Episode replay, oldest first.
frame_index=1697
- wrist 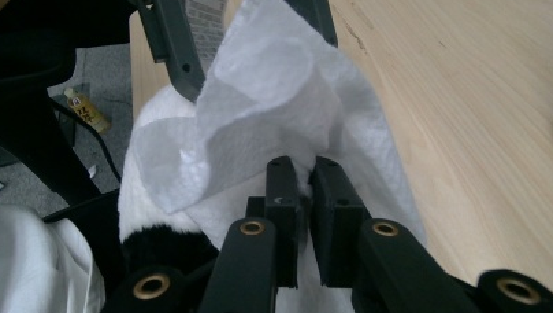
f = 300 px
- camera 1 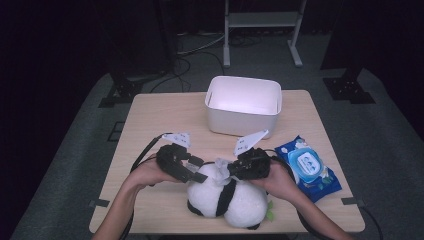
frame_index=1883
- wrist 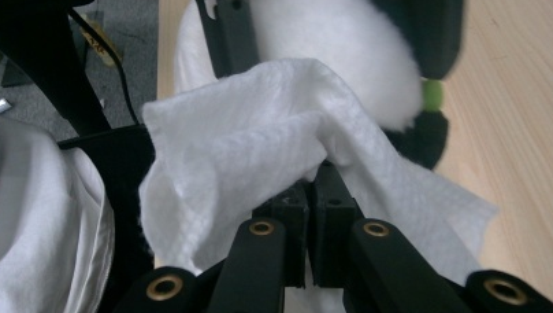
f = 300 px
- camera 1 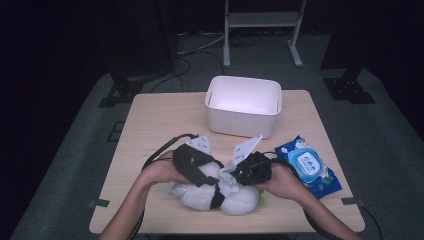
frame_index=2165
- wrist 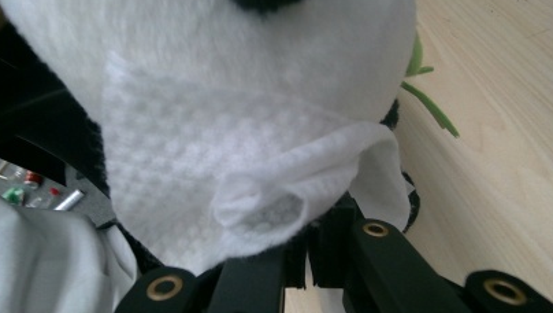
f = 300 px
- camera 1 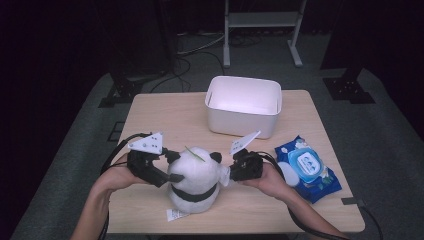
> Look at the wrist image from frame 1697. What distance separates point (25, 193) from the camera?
105.0 centimeters.
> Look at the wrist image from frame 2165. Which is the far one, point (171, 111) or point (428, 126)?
Point (428, 126).
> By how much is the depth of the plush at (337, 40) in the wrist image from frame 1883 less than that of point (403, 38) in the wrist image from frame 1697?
22.0 centimeters.
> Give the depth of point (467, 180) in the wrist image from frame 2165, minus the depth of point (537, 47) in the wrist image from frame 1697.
-12.0 centimeters.
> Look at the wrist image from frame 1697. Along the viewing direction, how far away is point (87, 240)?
33.1 centimeters.
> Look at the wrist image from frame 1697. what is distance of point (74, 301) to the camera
27.2 centimeters.
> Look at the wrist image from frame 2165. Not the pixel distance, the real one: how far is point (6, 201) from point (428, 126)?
41.2 centimeters.
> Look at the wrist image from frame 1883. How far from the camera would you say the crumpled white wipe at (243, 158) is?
8.4 centimeters.
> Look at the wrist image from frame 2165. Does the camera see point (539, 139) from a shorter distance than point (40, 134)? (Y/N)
Y.
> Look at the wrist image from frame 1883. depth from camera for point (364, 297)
6.4 centimeters.
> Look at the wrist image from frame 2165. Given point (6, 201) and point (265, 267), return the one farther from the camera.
Point (6, 201).
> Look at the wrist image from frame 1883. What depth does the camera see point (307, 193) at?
9.3 centimeters.
